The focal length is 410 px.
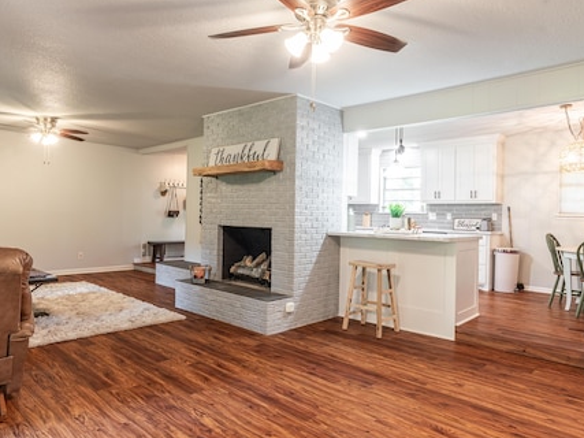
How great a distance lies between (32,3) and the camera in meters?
2.45

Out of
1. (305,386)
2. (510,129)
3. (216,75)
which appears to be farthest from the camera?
(510,129)

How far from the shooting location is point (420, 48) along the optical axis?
3324 millimetres

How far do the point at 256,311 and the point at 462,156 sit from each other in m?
4.83

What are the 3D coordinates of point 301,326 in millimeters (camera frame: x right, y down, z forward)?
(86, 1206, 4625)

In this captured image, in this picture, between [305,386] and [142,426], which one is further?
[305,386]

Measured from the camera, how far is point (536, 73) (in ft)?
12.8

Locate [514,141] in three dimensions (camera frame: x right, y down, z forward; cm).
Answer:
(359, -126, 708)

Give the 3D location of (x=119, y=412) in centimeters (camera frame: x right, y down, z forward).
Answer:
(-110, 122, 249)

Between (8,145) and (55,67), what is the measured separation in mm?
3975

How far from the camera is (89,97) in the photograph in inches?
182

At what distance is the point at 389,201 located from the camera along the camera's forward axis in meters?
8.44

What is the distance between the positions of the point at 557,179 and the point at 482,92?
11.3 feet

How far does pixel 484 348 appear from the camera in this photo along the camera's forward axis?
13.5 feet

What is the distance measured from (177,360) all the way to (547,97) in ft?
13.0

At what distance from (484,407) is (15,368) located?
120 inches

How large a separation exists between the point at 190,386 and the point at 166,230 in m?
6.38

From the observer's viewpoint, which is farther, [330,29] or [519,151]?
[519,151]

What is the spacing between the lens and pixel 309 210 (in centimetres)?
475

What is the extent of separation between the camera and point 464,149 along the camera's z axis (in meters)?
7.25

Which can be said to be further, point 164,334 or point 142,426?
point 164,334

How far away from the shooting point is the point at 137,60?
137 inches

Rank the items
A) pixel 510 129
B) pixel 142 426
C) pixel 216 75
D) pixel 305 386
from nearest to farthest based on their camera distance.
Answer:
pixel 142 426 → pixel 305 386 → pixel 216 75 → pixel 510 129
